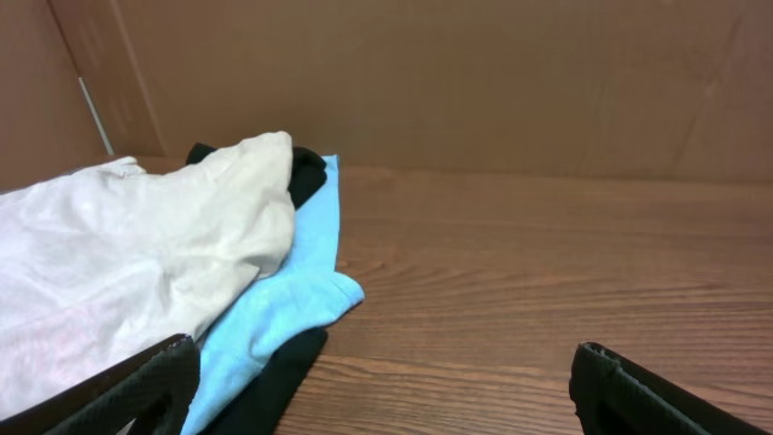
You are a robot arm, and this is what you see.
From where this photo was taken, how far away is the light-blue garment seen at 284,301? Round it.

0.32m

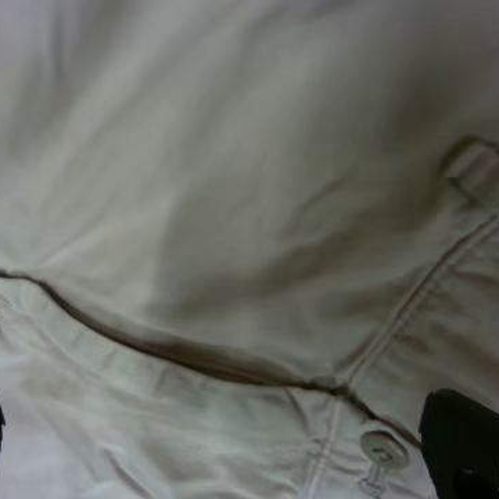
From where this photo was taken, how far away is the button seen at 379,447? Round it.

0.17m

